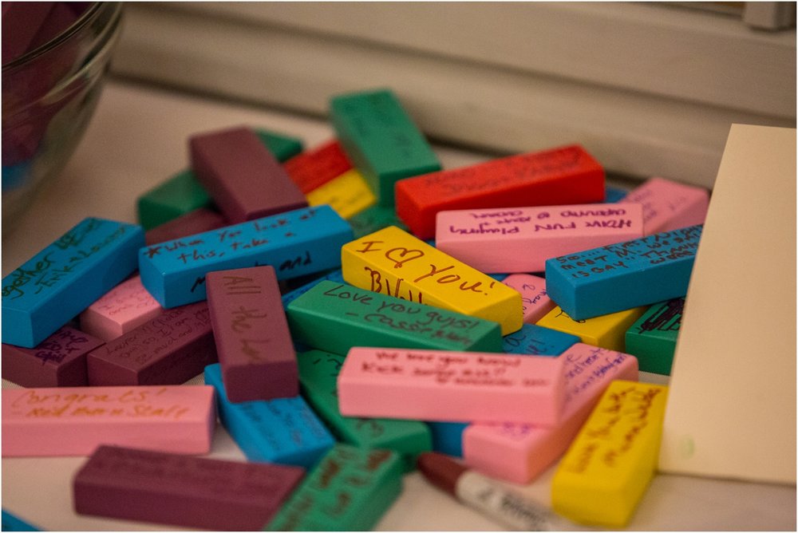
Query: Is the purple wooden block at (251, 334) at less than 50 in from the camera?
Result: Yes.
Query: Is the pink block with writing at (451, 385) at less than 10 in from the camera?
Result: No.
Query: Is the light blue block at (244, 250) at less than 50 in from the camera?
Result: Yes.
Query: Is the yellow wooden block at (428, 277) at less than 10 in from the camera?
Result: No.
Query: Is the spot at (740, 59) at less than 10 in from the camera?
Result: No.
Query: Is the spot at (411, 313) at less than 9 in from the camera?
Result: No.
